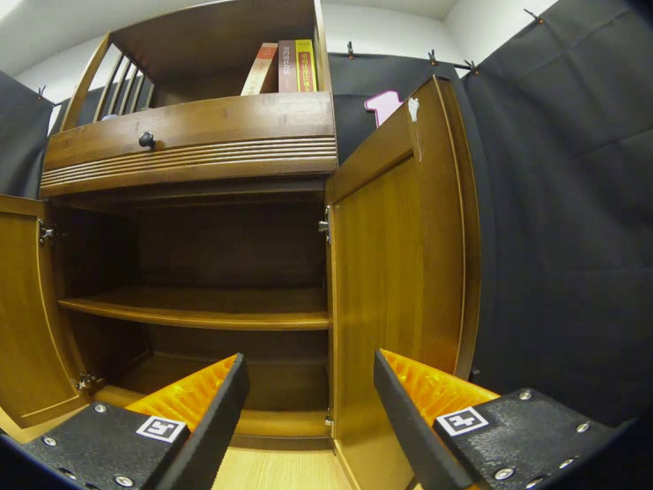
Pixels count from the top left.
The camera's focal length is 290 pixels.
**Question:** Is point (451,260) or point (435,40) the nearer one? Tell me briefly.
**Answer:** Should be point (451,260).

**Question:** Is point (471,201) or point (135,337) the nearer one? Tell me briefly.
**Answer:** Should be point (471,201).

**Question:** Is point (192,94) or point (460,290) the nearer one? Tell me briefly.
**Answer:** Should be point (460,290).

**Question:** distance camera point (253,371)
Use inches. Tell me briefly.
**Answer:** Around 31 in.

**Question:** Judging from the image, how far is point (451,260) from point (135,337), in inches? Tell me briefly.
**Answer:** Around 38 in.

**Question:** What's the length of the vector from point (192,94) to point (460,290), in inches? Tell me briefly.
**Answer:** Straight line: 41 in.

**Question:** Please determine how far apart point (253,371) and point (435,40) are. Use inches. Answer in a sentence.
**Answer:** I'd say 102 in.

